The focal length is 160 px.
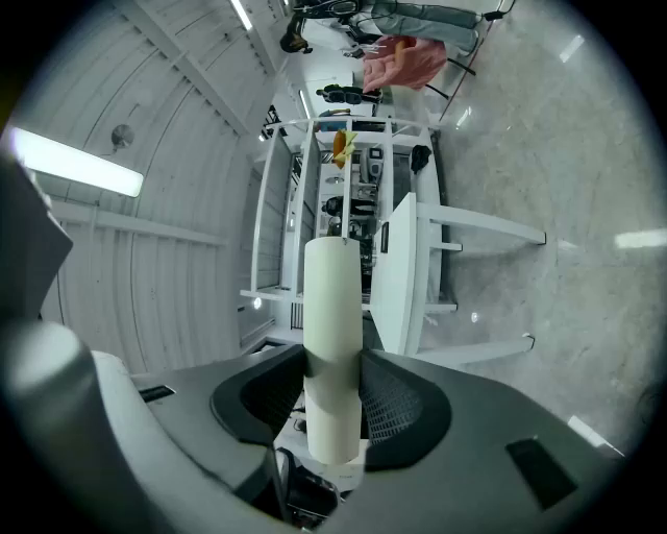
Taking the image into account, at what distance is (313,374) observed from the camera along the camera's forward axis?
0.321 ft

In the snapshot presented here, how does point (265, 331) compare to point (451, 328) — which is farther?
point (265, 331)

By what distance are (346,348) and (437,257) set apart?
4.770ft

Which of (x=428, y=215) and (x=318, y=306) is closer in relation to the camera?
(x=318, y=306)

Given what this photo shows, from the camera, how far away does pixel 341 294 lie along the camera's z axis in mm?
102

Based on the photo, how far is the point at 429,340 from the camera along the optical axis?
55.32 inches

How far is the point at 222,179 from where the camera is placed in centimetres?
179.1

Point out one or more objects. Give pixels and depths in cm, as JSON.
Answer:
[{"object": "table", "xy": [402, 260], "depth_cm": 47.2}, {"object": "block", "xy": [330, 313], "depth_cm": 10.0}]

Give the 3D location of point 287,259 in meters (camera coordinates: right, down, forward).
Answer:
(-1.506, -0.238, 4.879)

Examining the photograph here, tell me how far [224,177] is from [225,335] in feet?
7.461

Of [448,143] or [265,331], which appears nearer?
[448,143]

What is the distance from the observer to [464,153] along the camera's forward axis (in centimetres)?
90.0

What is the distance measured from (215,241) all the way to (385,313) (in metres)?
2.019

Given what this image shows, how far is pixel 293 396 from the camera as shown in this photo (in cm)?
9.3

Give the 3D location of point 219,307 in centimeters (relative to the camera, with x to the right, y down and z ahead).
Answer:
(-162.4, 57.2, 189.7)

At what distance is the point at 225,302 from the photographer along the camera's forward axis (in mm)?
1902

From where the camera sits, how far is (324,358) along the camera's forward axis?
3.81 inches

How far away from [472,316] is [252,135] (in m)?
3.501
